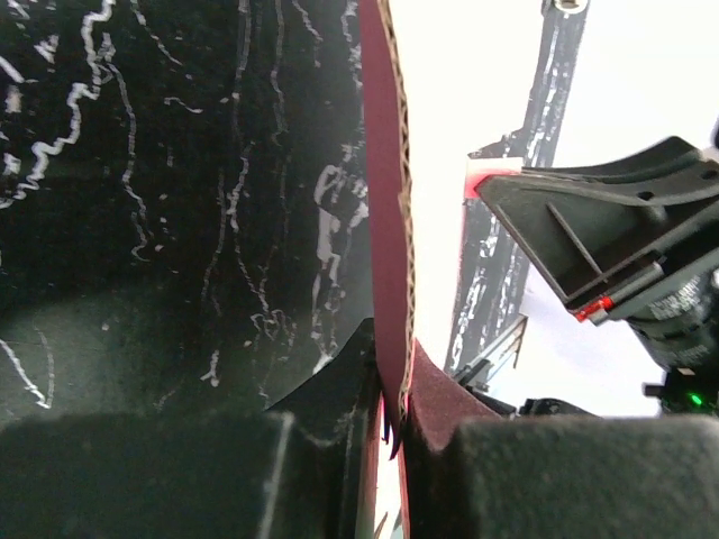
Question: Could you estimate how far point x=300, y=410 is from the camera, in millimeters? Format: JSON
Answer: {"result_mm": 81}

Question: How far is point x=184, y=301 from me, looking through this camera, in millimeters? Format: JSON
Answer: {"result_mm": 179}

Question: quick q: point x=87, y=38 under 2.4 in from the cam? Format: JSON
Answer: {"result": false}

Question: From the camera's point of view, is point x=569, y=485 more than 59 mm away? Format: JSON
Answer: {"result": false}

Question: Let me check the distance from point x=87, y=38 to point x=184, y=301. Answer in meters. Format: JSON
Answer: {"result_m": 0.087}

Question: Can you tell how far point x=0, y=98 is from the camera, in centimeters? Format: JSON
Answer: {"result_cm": 11.8}

